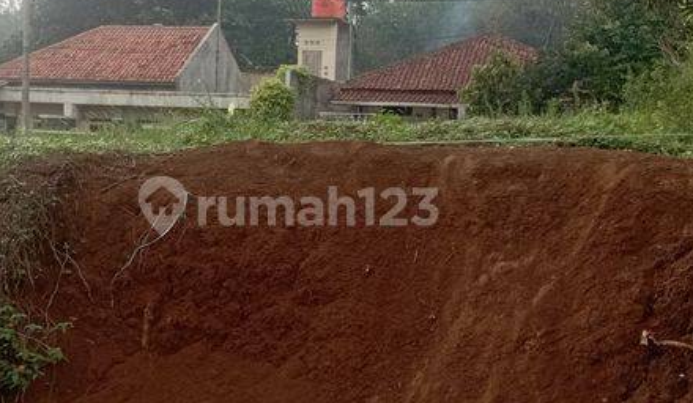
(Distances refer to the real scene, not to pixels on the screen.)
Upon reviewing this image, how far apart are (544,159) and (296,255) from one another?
63.8 inches

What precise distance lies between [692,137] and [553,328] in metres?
2.59

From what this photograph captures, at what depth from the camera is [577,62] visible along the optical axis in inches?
622

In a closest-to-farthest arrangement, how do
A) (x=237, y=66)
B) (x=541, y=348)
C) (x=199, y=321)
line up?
(x=541, y=348) → (x=199, y=321) → (x=237, y=66)

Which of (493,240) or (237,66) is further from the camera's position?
(237,66)

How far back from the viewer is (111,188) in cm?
595

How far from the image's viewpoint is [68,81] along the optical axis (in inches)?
876

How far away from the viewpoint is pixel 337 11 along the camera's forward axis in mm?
26524

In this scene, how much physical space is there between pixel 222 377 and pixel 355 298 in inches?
34.9

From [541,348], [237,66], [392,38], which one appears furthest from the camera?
[392,38]

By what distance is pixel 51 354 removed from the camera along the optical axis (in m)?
4.98

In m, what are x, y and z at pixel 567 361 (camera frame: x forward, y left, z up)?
(4.27, -1.05, -0.76)

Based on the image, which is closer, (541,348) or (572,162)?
(541,348)

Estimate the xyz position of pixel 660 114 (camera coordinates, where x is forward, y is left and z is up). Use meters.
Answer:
(7.32, -2.53, 0.71)

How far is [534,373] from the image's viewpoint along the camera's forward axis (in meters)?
4.28

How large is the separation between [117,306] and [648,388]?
3090 millimetres

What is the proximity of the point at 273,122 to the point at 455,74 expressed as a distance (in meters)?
13.5

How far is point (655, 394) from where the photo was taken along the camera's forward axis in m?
4.03

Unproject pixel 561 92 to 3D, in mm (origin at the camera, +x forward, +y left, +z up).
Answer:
(15580, -3711, 1897)

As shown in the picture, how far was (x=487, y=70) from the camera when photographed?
1576 centimetres

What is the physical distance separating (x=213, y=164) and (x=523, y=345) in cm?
259

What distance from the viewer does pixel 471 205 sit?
17.5 ft

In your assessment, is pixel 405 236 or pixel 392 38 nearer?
pixel 405 236
